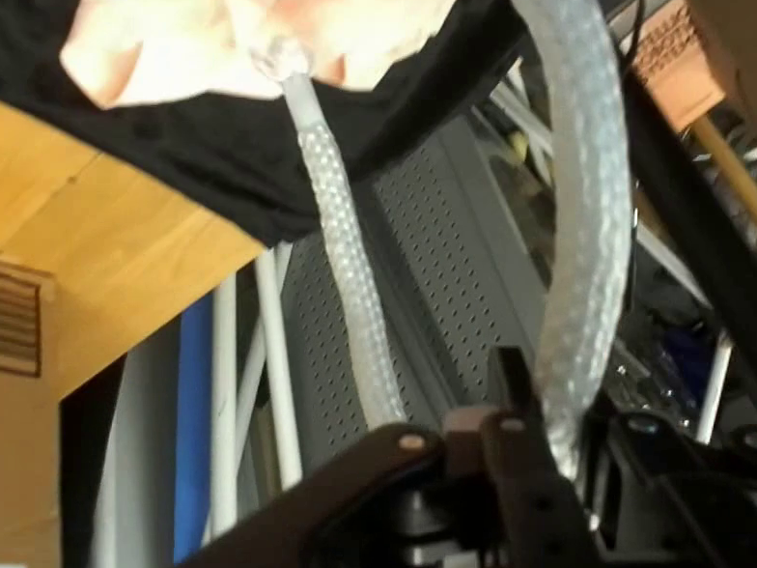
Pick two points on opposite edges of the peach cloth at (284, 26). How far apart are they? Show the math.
Physical size ≈ 18.1 cm
Opposite edges: (72, 26), (439, 26)
Size in pixels = 439 - 72 = 367 px
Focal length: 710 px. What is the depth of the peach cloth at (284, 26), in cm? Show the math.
Distance from the camera = focal length * physical size / size in pixels = 710 * 18.1 / 367 = 35.0 cm
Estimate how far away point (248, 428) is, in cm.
124.1
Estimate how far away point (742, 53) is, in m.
0.810
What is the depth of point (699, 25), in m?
0.882
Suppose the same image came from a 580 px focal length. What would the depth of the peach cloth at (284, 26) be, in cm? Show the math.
Distance from the camera = focal length * physical size / size in pixels = 580 * 18.1 / 367 = 28.6 cm
